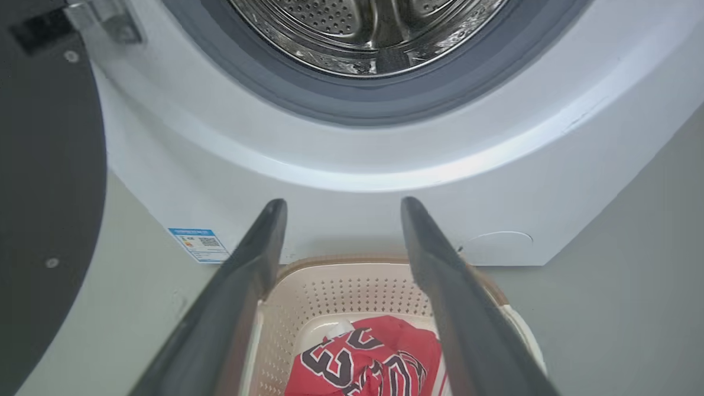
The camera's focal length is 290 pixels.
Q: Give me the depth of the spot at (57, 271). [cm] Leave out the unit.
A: 21.6
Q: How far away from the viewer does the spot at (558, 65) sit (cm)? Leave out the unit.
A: 24.5
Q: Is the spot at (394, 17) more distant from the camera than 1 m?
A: No.
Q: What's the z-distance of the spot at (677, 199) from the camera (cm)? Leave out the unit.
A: 60.2
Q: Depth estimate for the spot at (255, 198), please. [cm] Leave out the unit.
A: 36.4
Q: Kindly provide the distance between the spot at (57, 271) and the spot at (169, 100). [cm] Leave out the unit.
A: 17.1
